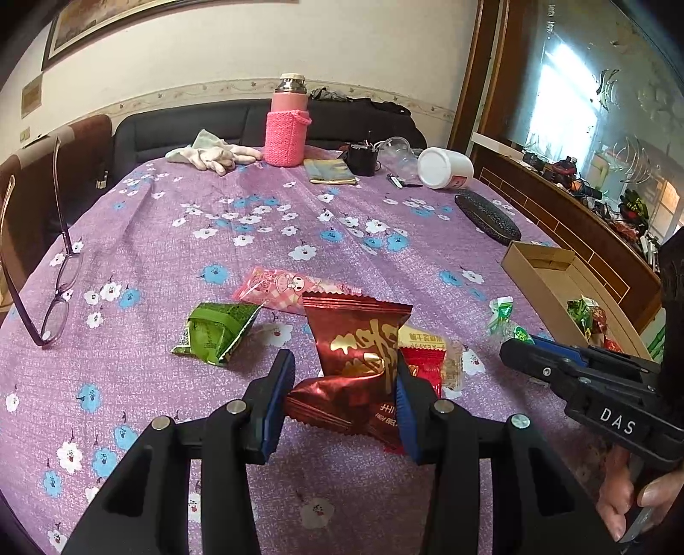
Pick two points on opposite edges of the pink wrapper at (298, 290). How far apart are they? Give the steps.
Physical size ≈ 3.0 cm
Opposite edges: (293, 314), (302, 275)
Apparent size = sqrt((302 - 293)^2 + (314 - 275)^2) = 40 px
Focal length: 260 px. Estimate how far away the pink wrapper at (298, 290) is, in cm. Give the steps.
Distance = focal length * physical size / apparent size = 260 * 3.0 / 40 = 19.5 cm
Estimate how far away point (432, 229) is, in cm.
33.6
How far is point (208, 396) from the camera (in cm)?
13.5
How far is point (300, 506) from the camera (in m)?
0.10
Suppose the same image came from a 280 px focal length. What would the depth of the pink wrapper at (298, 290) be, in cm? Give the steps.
Distance = focal length * physical size / apparent size = 280 * 3.0 / 40 = 21.0 cm
